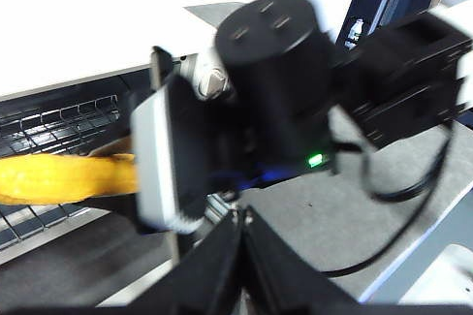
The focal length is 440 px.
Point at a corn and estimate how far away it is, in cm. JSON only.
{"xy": [45, 177], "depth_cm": 20.1}
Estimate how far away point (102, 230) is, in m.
0.50
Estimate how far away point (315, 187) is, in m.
0.66
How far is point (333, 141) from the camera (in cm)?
26.7
